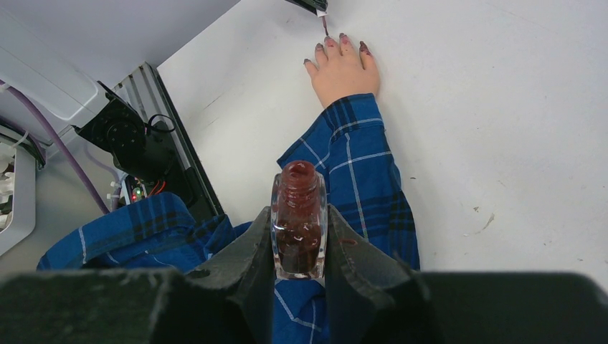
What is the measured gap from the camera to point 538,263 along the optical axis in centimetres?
26.7

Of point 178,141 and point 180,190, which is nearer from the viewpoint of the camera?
point 180,190

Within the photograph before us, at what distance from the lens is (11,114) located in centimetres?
60.6

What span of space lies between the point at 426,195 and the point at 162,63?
58.5 cm

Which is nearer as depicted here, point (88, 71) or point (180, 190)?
point (180, 190)

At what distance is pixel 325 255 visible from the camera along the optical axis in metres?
0.12

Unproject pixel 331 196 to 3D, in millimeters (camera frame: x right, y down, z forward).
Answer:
(28, 23, 318)

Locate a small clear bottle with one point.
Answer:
(300,232)

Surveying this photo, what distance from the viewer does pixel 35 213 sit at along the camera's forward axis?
57.9 cm

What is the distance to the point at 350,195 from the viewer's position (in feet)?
1.01

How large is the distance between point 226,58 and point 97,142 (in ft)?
0.87

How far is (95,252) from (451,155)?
350mm

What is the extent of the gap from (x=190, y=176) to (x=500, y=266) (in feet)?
1.33

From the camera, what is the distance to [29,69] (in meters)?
0.33

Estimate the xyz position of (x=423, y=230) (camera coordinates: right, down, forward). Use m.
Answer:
(0.121, 0.057, 0.313)

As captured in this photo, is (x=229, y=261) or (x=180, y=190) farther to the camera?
(x=180, y=190)

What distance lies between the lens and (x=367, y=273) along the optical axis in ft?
0.23

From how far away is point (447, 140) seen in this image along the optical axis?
34.4cm
